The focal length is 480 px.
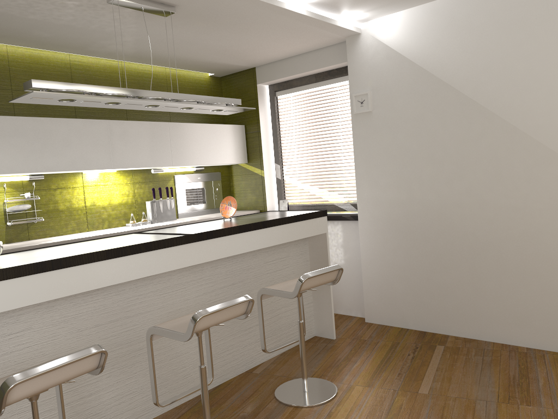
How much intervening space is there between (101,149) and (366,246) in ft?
8.32

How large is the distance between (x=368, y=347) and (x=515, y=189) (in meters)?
1.68

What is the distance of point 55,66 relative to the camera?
4224 mm

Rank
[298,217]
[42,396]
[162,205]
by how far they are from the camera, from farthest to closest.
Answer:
[162,205]
[298,217]
[42,396]

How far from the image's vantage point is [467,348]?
377 centimetres

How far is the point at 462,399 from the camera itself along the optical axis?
9.74ft

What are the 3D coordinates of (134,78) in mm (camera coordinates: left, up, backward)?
(1442, 1301, -4818)

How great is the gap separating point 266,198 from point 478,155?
2400 millimetres

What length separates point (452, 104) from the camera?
3.87 meters

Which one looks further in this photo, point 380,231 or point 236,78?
point 236,78

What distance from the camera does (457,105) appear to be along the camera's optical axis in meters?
3.85

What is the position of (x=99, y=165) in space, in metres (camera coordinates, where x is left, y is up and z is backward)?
(1.54, 0.38, -4.17)

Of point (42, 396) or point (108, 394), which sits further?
point (108, 394)

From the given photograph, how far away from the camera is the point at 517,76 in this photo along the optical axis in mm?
3543

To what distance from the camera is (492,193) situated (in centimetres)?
374

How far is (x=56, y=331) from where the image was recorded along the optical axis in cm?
260

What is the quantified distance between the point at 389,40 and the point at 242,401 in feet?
10.3

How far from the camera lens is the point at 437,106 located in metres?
3.95

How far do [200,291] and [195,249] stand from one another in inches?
16.8

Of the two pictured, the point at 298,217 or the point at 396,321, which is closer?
the point at 298,217

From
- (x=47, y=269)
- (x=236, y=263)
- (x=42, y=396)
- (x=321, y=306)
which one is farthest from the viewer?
(x=321, y=306)

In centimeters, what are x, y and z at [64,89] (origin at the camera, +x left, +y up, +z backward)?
(119, 66, -267)

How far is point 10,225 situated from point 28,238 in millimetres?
184
